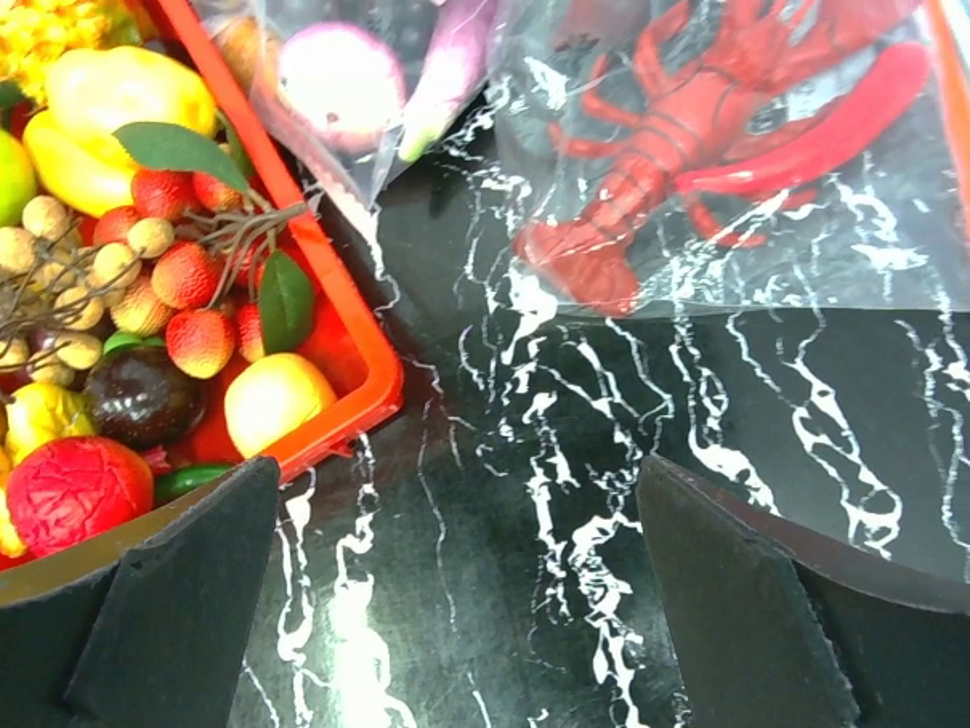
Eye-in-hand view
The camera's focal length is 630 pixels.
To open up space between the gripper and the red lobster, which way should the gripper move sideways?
Left.
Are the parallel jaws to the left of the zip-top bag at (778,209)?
Yes.
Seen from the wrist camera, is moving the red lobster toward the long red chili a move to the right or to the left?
Right.
